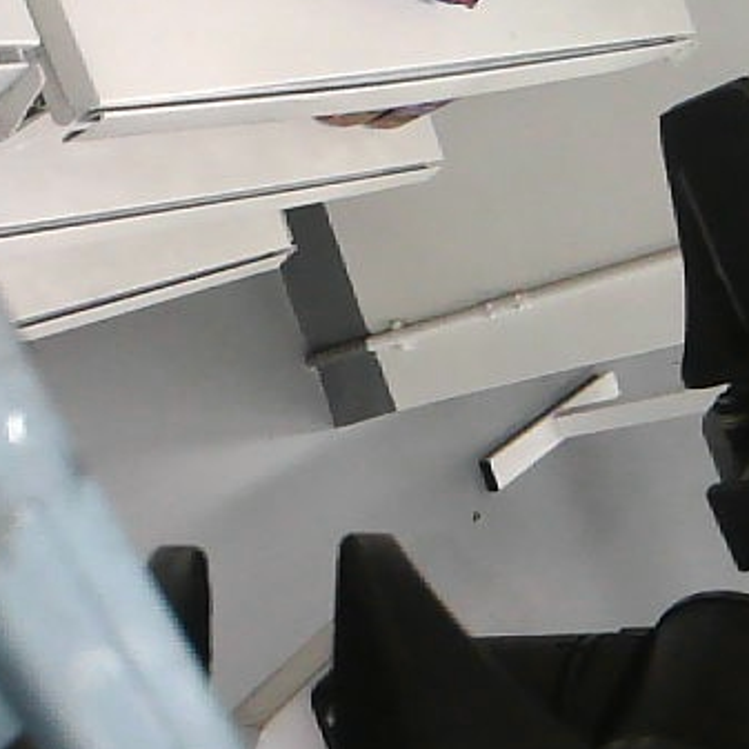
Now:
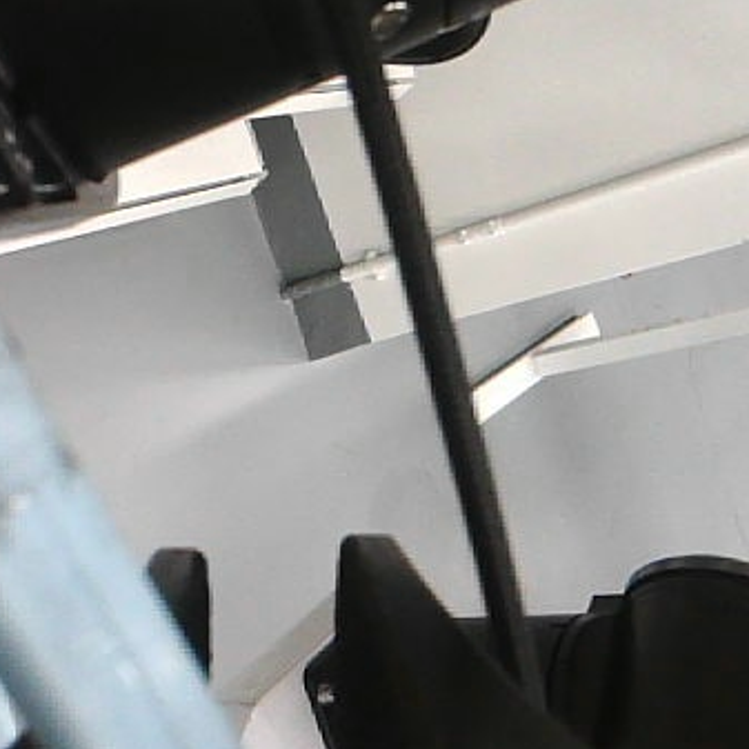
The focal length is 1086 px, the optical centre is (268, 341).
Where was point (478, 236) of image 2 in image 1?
[504, 310]
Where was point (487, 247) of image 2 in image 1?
[513, 320]
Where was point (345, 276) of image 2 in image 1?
[371, 345]
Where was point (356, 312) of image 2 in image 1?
[381, 380]
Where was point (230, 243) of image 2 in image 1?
[259, 315]
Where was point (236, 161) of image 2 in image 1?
[266, 238]
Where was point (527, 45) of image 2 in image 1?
[552, 128]
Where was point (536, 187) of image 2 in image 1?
[562, 264]
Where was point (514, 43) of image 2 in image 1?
[539, 125]
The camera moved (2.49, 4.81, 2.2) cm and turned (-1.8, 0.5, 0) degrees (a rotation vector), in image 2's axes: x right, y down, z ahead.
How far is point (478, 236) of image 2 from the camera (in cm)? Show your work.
In image 1: (504, 310)
Lens distortion: small
Corrected for the turn = (504, 310) rotated by (1.8, -0.5, 0) degrees = (494, 276)
Disparity in y = 276 − 236 = 40 px
Pixels from centre = 276 − 341 = -65 px
Depth = (focal length × move down − pixels from centre × move ahead) / disparity = (1086 × 4.81 − (-65) × 2.2) / 40 = (5223.66 − (-143)) / 40 = 5366.66 / 40 = 134.2 cm
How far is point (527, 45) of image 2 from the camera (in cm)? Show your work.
In image 1: (552, 128)
Lens distortion: small
Corrected for the turn = (552, 128) rotated by (1.8, -0.5, 0) degrees = (544, 93)
Disparity in y = 93 − 45 = 48 px
Pixels from centre = 93 − 341 = -248 px
Depth = (focal length × move down − pixels from centre × move ahead) / disparity = (1086 × 4.81 − (-248) × 2.2) / 48 = (5223.66 − (-545.6)) / 48 = 5769.26 / 48 = 120.2 cm
